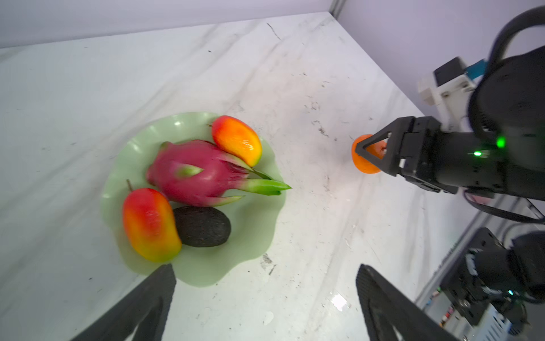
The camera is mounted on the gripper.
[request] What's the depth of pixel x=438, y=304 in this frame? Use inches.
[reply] 13
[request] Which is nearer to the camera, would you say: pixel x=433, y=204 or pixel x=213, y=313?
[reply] pixel x=213, y=313
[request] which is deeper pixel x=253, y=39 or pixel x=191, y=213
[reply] pixel x=253, y=39
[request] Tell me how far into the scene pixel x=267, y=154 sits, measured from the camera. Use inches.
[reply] 12
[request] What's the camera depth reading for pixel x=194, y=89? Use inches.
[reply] 16
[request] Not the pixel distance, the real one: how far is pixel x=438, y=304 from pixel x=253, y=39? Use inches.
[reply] 26
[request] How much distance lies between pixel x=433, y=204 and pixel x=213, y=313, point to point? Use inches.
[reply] 19
